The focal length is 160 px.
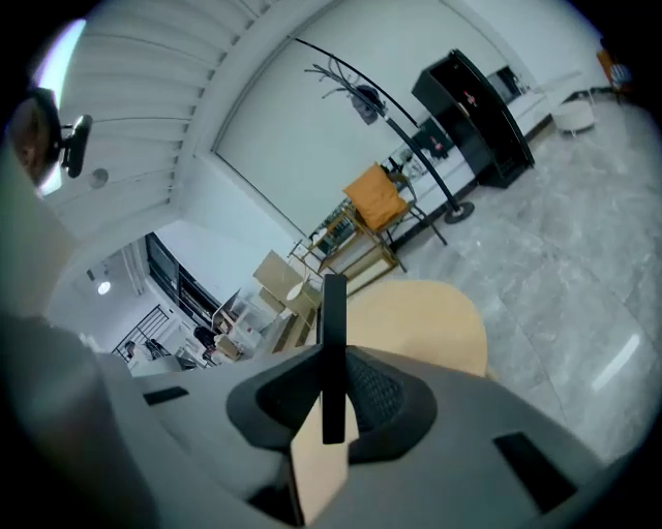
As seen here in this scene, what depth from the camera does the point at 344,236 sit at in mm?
1859

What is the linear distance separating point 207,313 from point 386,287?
210.54 inches

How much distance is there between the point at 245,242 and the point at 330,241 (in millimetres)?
1179

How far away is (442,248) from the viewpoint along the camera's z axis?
105.6 centimetres

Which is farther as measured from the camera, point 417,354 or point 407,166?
point 407,166

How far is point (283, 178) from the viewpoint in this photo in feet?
5.30

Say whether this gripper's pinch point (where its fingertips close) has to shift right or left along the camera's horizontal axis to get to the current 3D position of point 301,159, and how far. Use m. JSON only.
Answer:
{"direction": "left", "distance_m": 0.343}

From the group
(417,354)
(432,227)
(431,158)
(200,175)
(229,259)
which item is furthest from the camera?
(229,259)

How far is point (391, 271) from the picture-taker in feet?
4.60

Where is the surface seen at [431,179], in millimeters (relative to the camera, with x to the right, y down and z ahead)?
(936, -864, 1220)

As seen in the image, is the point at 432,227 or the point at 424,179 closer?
the point at 432,227

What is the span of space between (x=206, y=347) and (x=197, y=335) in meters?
0.53

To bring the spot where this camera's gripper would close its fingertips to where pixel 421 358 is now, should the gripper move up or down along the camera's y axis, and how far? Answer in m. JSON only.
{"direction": "down", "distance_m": 0.112}

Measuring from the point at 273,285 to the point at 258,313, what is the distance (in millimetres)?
604

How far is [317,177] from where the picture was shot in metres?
1.55

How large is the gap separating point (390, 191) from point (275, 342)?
2106mm

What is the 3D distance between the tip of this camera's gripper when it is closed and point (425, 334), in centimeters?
26.6

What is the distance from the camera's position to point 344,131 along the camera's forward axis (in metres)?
1.26

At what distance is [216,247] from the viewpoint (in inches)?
82.94

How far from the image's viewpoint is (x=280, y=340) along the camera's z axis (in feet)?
6.05

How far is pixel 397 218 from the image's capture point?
105.8 centimetres

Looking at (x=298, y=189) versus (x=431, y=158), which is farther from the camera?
(x=298, y=189)

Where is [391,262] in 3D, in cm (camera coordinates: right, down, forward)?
(52.6, -6.0, 136.5)

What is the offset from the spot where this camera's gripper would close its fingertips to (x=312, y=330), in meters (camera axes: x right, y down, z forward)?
(-0.242, 0.678, 1.694)

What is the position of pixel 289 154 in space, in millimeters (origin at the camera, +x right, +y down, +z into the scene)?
(-493, -1280, 1463)

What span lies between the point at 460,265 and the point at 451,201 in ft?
2.13

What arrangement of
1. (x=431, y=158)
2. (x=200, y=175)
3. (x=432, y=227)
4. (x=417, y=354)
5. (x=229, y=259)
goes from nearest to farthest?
1. (x=417, y=354)
2. (x=432, y=227)
3. (x=431, y=158)
4. (x=200, y=175)
5. (x=229, y=259)
